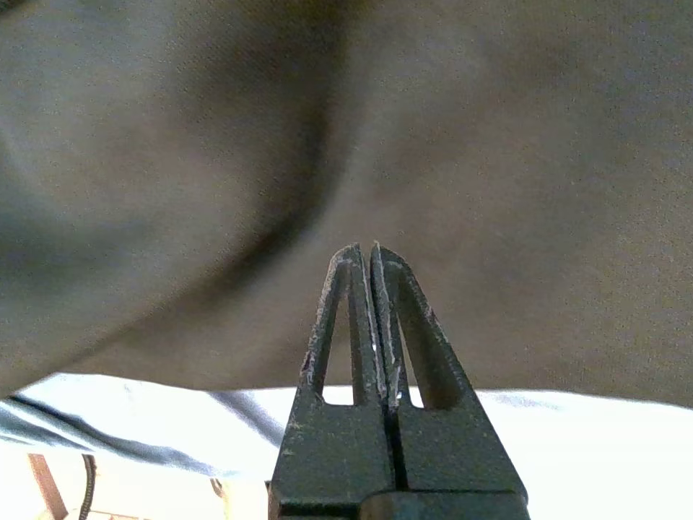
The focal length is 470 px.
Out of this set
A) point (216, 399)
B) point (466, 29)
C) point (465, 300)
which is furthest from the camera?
point (216, 399)

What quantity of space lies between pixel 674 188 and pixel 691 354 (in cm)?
7.1

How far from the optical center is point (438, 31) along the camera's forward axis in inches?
5.18

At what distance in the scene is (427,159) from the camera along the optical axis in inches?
6.03

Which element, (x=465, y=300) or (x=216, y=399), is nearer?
(x=465, y=300)

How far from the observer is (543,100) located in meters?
0.142

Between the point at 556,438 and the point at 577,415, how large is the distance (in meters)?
0.019

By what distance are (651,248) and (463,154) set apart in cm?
7.5

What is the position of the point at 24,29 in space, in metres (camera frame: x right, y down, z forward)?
(-0.103, -0.073, 0.143)

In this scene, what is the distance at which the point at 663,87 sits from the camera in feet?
0.441

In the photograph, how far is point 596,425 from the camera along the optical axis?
0.214 meters

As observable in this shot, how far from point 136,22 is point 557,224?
14.9 cm

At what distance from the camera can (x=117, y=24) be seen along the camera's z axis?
13.4cm

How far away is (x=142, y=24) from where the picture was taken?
13.2 centimetres

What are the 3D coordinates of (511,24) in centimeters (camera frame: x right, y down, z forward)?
(4.5, -6.5, 12.9)

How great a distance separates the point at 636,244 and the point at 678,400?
0.236 feet

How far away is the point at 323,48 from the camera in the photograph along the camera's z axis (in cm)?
13.6

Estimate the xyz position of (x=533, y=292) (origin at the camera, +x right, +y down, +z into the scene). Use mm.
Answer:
(70, 12, 177)

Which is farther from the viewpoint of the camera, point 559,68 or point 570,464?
point 570,464

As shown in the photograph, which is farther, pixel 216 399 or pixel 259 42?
pixel 216 399

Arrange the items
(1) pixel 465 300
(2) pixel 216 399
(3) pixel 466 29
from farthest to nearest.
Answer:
(2) pixel 216 399
(1) pixel 465 300
(3) pixel 466 29

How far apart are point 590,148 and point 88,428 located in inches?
14.15

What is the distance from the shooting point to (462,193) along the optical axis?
0.159 m
